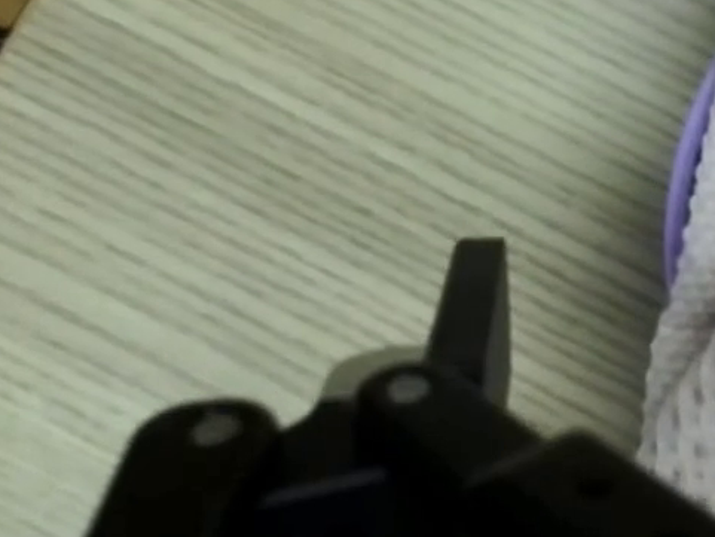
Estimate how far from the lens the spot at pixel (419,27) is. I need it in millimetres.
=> roughly 212 mm
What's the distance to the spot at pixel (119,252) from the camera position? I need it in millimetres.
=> roughly 222 mm
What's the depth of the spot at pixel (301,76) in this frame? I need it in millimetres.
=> roughly 216 mm
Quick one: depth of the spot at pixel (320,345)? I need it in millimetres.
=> roughly 219 mm
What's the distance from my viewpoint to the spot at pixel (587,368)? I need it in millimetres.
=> roughly 212 mm
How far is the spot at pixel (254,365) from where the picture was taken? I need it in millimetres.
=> roughly 220 mm
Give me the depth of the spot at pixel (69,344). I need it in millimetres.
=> roughly 224 mm
